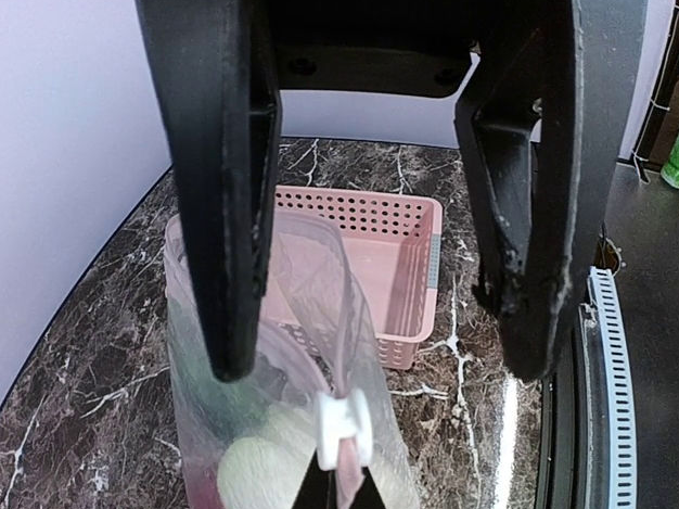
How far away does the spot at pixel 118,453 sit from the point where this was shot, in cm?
Approx. 33.9 cm.
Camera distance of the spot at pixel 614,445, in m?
Approx. 0.293 m.
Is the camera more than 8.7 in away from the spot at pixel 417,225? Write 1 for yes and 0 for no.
1
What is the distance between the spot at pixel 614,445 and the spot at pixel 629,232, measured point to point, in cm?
Approx. 36.8 cm.
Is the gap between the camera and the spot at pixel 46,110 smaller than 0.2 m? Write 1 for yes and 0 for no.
0
